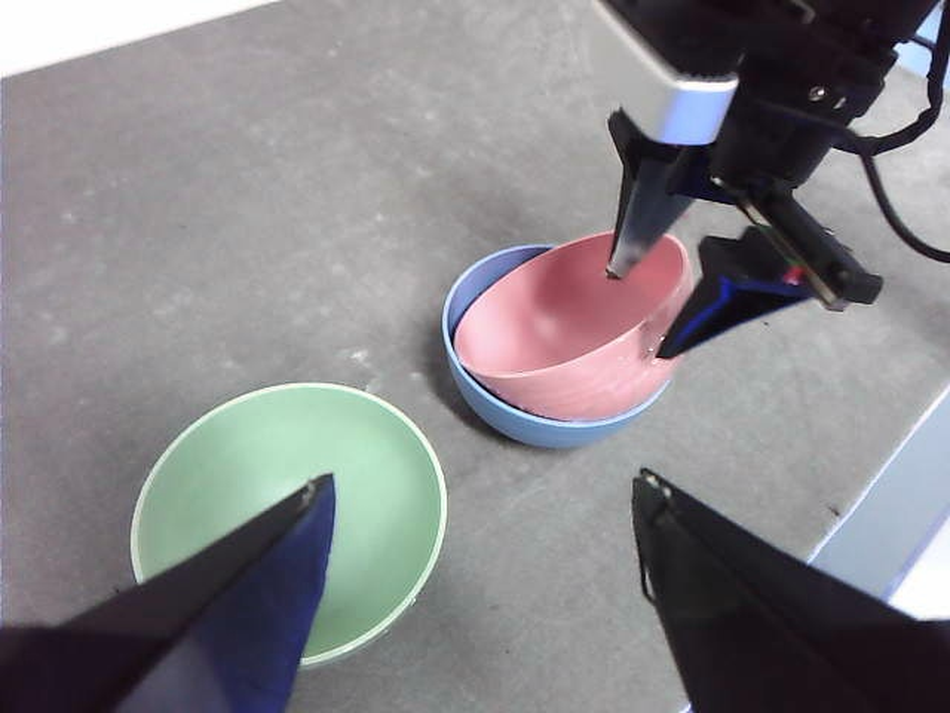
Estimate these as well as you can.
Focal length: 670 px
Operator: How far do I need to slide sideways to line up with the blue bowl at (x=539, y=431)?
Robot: right: 31 mm
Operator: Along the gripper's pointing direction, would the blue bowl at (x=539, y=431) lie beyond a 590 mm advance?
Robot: no
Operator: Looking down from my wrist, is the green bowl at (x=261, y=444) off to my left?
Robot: yes
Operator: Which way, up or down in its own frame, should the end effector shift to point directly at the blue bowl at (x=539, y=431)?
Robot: down
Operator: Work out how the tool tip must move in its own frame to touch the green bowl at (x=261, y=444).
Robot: left: 130 mm, down: 112 mm, forward: 234 mm
